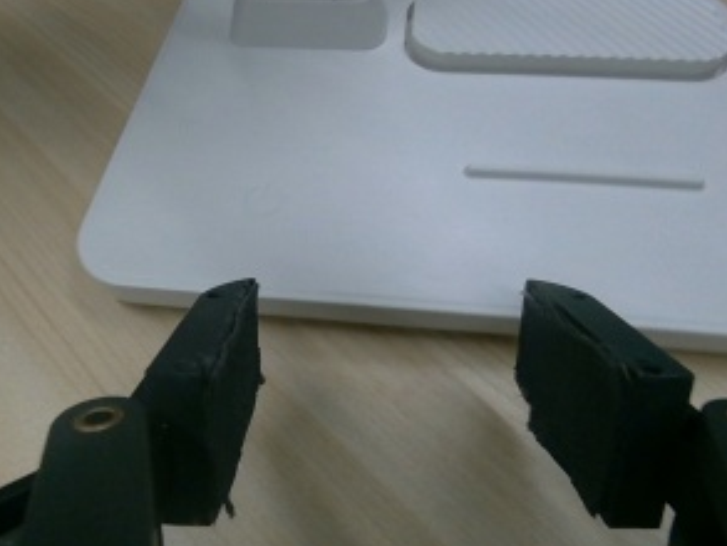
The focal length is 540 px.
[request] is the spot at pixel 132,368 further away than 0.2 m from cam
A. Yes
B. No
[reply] B.
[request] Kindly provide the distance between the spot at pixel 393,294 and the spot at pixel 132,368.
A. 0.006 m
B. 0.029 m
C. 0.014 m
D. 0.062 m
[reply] D.
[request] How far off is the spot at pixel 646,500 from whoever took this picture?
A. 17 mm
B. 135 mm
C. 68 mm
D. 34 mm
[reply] C.
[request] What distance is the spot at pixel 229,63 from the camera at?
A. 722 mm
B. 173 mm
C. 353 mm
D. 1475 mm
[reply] B.
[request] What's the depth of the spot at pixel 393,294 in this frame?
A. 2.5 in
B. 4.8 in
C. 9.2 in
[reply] B.
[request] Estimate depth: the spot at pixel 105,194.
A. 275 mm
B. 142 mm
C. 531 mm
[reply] B.
